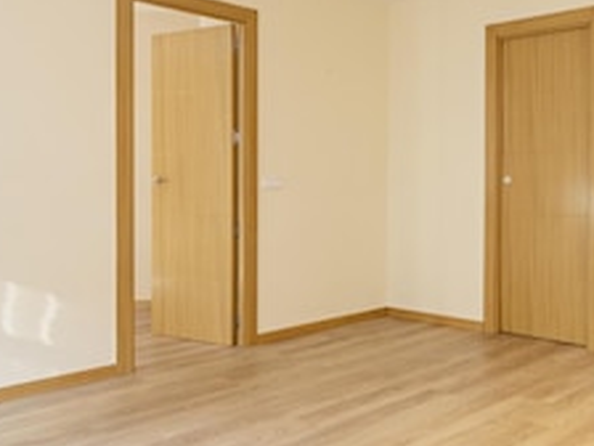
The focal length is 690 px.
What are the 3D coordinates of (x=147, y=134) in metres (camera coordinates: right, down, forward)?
(-1.34, -0.85, 6.79)

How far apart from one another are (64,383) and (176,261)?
1.47 meters

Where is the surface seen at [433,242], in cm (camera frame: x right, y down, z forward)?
(115, 16, 554)

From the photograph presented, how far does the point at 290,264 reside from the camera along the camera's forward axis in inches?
205

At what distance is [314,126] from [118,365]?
7.24ft

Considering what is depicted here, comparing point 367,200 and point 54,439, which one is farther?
point 367,200

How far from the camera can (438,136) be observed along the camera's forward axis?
5.46 metres

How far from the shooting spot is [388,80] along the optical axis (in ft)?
19.1

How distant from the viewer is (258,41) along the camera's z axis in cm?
491

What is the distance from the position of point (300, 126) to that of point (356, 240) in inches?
42.3

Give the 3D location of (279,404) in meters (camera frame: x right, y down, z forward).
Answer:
(-0.05, 0.92, 3.61)

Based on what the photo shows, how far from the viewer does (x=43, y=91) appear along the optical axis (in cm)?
396

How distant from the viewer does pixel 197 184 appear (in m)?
5.19

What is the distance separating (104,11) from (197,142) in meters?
1.25

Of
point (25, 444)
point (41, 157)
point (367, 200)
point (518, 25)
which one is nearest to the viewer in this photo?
point (25, 444)

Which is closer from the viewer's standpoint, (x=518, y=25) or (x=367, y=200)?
(x=518, y=25)

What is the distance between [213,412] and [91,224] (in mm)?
1345

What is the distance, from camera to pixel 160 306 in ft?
18.1

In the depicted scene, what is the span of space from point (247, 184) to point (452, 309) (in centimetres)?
191

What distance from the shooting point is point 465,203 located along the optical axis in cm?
529

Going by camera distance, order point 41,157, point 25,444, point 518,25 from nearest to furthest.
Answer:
point 25,444 < point 41,157 < point 518,25

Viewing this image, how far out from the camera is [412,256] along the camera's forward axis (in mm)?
5704
